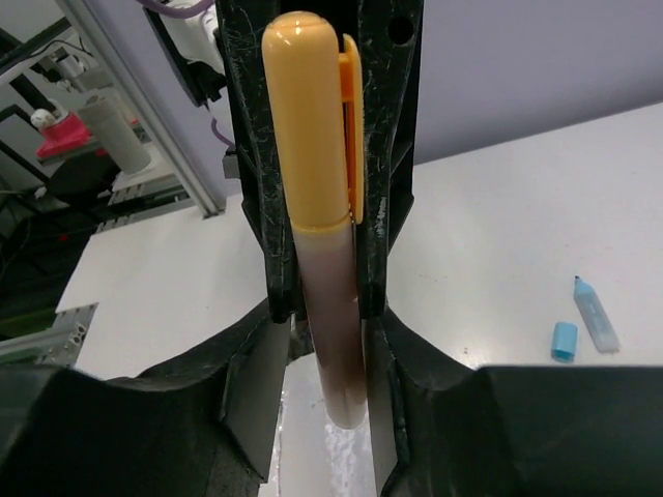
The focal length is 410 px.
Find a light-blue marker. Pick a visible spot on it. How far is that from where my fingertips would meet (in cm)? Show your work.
Where the fingertips would meet: at (324, 297), depth ~ 14.9 cm
Light-blue marker: at (602, 331), depth ~ 46.7 cm
Forward = object depth - fingertip depth = 46.7 - 14.9 = 31.8 cm
Right of the fingertips ~ 31.0 cm
Down from the fingertips ~ 8.1 cm
Distance = sqrt(forward**2 + right**2 + down**2) = sqrt(31.8**2 + 31.0**2 + 8.1**2) = 45.1 cm
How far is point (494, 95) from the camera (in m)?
0.739
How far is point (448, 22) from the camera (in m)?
0.642
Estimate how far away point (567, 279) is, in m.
0.533
